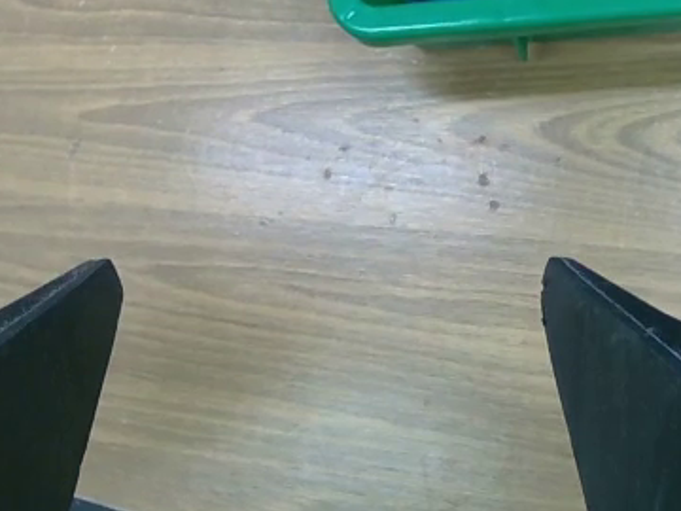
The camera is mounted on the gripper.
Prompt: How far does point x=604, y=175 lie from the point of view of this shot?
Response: It's roughly 0.280 metres from the lens.

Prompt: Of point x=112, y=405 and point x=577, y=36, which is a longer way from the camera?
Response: point x=112, y=405

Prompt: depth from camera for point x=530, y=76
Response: Estimated at 0.291 metres.

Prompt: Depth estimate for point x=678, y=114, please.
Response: Around 0.271 metres.

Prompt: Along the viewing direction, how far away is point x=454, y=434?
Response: That's 0.297 metres.

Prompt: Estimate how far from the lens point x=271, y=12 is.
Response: Somewhere near 0.335 metres.

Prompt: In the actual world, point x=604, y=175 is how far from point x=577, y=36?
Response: About 0.055 metres apart.

